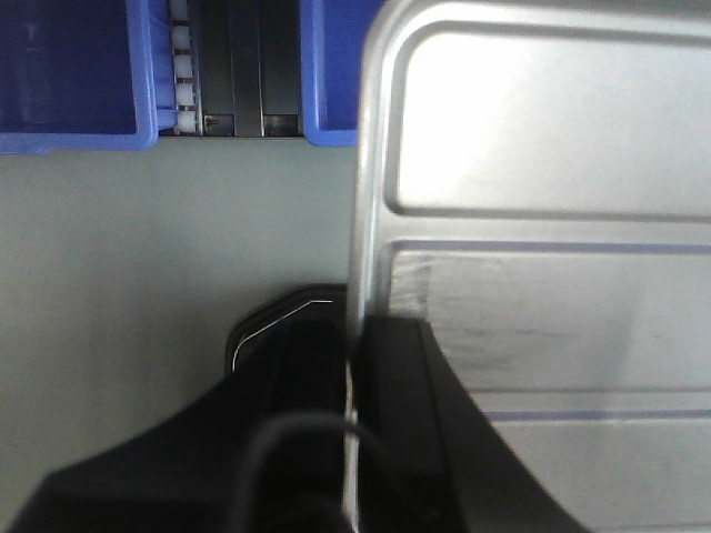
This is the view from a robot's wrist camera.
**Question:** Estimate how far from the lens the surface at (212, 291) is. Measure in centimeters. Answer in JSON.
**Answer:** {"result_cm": 95.8}

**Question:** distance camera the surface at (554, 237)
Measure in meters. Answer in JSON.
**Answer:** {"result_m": 0.133}

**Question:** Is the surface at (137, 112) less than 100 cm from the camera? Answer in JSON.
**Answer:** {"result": true}

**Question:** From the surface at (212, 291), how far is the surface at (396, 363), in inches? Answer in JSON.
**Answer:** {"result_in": 35.1}

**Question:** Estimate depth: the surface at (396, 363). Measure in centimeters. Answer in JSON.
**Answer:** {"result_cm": 10.1}

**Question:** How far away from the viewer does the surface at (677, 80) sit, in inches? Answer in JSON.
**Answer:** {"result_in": 5.0}

